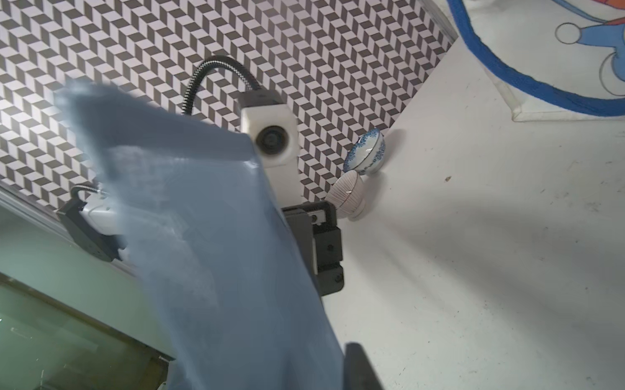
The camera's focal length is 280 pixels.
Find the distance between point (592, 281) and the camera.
235 mm

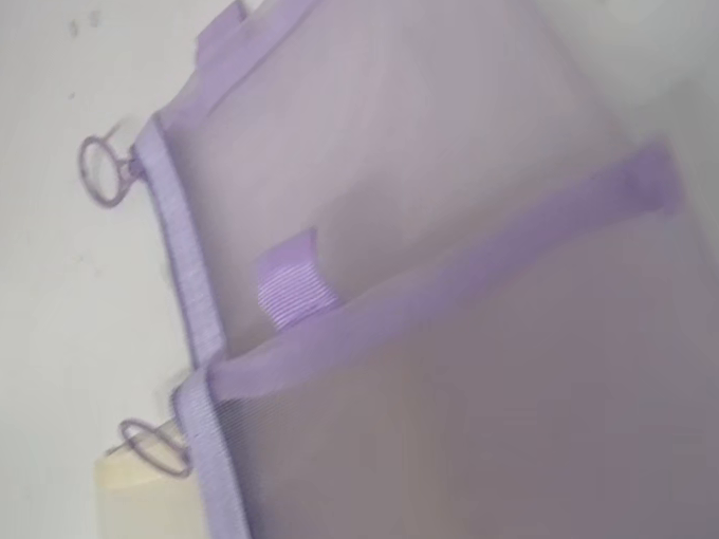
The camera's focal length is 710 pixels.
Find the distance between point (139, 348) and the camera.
222 mm

